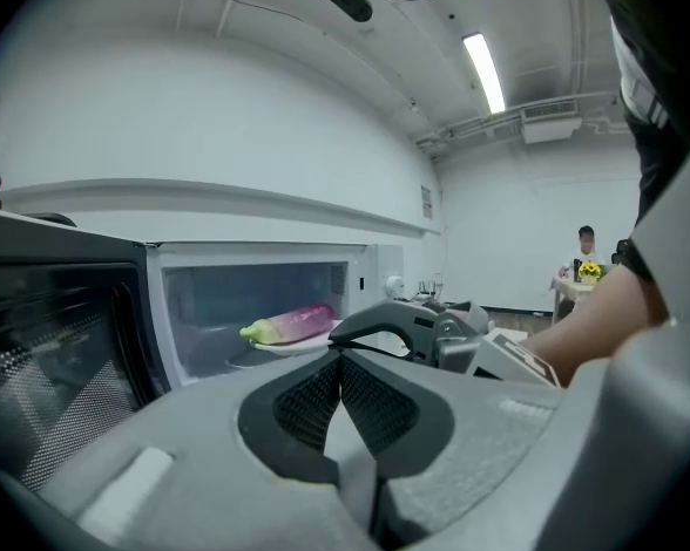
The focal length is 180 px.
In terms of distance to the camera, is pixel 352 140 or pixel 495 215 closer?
pixel 352 140

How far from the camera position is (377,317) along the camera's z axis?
161 millimetres

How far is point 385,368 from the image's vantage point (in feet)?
0.257

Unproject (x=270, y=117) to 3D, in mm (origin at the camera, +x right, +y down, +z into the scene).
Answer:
(-602, -1261, 1056)

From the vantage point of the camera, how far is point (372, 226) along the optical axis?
202.6 centimetres

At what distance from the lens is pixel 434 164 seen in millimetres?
3138

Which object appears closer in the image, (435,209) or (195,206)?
(195,206)

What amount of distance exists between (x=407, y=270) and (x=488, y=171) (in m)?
2.514

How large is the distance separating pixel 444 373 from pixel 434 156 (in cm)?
425.6

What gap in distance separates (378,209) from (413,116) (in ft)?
5.858

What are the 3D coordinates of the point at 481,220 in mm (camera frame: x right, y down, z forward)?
(2533, -979, 2718)

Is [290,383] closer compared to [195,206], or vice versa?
[290,383]

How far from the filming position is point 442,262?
3.360 meters

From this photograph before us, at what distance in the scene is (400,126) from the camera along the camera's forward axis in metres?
2.228

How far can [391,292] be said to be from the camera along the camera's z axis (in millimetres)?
337

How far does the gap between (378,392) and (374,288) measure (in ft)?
0.882

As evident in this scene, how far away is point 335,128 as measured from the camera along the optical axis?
1.468 metres
